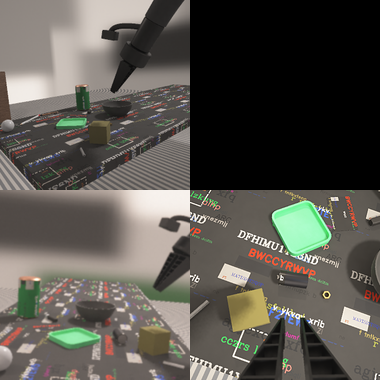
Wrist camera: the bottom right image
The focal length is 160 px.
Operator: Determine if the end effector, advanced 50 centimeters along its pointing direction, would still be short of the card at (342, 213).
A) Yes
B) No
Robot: B
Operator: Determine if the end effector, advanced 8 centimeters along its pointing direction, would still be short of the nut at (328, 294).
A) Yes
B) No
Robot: A
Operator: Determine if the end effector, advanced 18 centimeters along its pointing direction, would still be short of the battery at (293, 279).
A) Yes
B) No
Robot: B
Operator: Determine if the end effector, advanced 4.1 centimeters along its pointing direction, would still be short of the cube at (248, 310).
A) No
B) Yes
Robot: B
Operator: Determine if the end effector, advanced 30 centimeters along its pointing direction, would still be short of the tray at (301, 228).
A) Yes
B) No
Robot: B
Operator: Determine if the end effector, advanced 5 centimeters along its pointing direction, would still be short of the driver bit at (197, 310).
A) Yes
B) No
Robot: A
